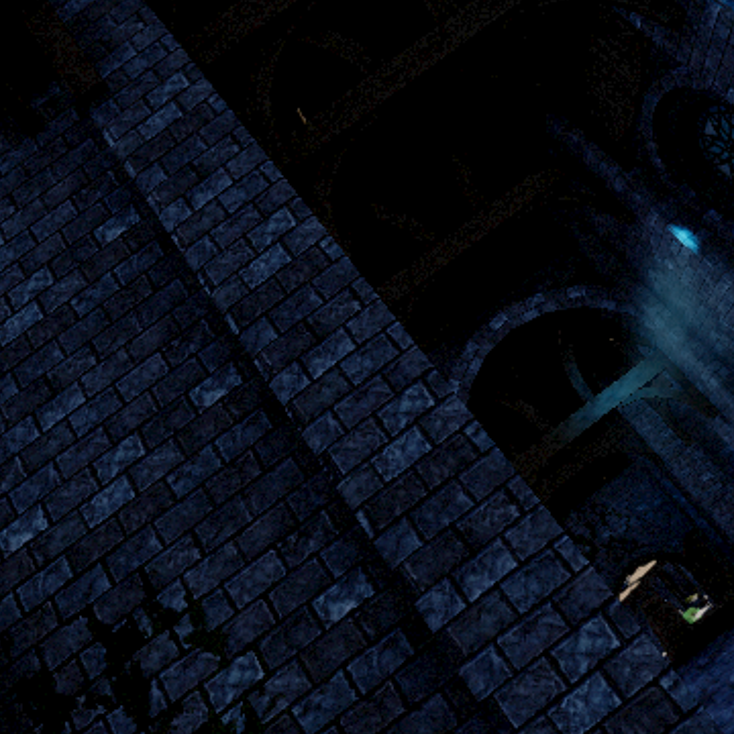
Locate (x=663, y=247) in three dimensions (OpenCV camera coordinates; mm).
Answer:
(4691, -1874, 9944)

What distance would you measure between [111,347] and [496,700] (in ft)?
10.7

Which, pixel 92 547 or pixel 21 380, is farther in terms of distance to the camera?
pixel 21 380

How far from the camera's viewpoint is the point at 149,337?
4.52 metres

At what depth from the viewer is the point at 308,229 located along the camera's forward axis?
4.12m

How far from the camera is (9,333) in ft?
15.9

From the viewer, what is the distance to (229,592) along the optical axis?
383 centimetres

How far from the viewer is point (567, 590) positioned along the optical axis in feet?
10.1

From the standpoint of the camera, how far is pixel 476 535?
328cm

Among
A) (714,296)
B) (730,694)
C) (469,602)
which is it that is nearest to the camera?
(469,602)

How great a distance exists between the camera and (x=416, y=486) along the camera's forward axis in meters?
3.44

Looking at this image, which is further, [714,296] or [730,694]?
[714,296]

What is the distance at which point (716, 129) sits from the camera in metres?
8.09

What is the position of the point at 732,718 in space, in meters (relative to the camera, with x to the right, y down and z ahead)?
(3.14, 3.01, 5.32)

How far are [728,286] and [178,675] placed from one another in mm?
8646

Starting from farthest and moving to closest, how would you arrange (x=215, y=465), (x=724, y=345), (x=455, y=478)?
(x=724, y=345) → (x=215, y=465) → (x=455, y=478)

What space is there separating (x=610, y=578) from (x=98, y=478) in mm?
18432

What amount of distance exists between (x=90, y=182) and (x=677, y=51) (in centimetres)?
613

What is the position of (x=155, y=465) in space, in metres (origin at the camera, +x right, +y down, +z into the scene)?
(-1.31, 0.62, 4.21)

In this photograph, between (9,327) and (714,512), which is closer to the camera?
(9,327)

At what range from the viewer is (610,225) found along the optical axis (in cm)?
1179

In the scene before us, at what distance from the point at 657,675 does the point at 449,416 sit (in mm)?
1575

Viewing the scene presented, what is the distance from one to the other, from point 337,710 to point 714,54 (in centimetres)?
695
